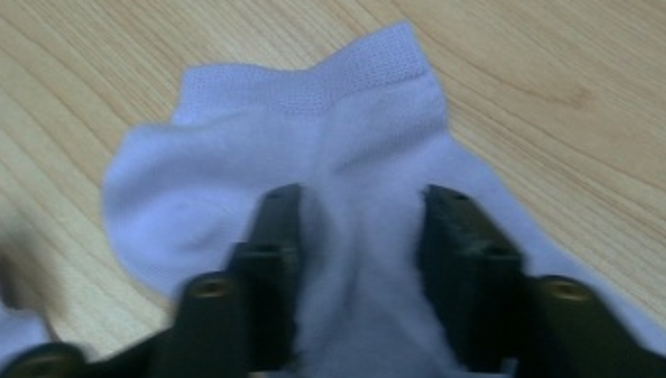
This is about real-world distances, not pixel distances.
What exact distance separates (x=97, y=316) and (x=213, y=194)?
4.6 centimetres

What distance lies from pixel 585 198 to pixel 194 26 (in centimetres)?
12.9

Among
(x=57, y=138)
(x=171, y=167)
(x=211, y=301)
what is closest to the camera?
(x=211, y=301)

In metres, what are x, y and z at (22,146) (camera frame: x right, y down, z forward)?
(-0.091, -0.012, 0.120)

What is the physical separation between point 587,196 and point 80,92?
152 millimetres

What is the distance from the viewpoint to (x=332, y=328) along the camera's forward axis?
8.7 centimetres

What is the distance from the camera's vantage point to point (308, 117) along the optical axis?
4.08 inches

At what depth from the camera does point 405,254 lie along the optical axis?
0.094m

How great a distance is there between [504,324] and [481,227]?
1.7cm

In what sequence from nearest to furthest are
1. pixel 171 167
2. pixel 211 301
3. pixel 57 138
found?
pixel 211 301 → pixel 171 167 → pixel 57 138

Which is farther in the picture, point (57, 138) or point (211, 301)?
point (57, 138)

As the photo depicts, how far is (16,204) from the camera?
0.114m

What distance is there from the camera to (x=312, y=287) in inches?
3.49

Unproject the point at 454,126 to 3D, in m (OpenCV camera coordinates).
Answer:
(0.035, -0.018, 0.123)

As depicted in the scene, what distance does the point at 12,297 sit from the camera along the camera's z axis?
0.105 m

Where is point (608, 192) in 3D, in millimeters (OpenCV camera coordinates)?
(78, 1, 120)

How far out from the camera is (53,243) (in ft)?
0.362

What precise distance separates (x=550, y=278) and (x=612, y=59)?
3.94 inches

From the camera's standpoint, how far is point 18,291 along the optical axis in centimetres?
10.6

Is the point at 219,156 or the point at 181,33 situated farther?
the point at 181,33

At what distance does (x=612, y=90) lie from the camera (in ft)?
0.432
